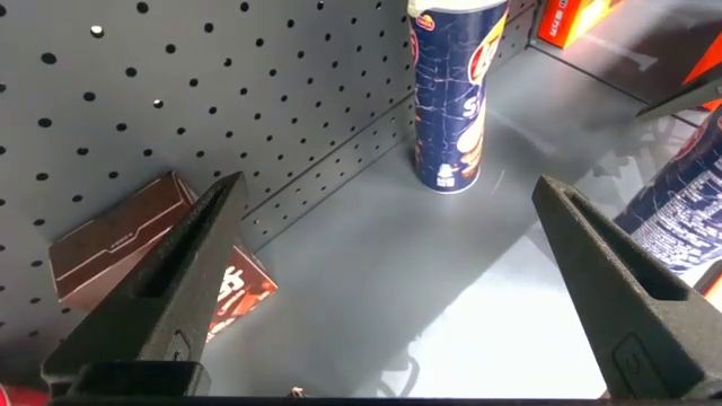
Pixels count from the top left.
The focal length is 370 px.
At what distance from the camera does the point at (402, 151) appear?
41.6 cm
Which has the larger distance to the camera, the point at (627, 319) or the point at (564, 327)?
the point at (564, 327)
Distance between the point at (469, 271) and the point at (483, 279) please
1.4 cm
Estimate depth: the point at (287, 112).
29.6 cm
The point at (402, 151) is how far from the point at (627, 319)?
34.8 cm
